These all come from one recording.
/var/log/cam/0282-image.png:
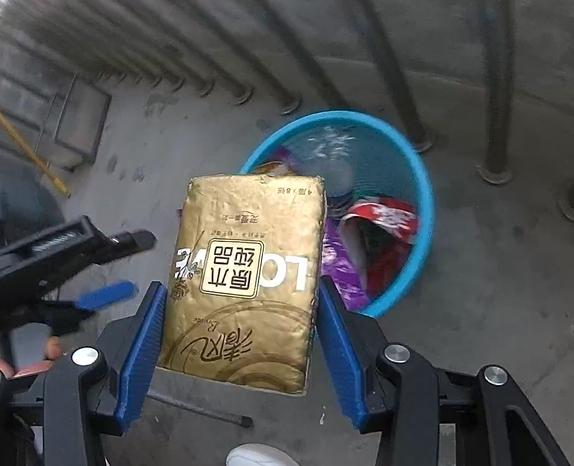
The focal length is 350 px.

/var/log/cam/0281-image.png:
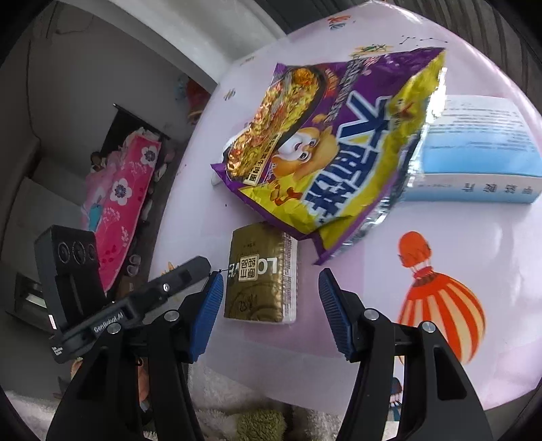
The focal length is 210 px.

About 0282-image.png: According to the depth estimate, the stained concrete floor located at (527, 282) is 418 millimetres from the camera.
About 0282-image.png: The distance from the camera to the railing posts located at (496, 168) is 466 millimetres.
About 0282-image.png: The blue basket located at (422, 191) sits 328 millimetres from the camera.
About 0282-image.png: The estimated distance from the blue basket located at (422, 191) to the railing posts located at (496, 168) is 241 millimetres.
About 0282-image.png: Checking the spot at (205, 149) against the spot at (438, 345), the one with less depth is the spot at (438, 345).
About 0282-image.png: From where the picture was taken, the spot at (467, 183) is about 499 millimetres away.
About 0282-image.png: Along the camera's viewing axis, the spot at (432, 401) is 67 millimetres out.
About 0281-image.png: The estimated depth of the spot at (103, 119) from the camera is 1825 millimetres.
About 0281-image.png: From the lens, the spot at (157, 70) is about 1312 millimetres away.
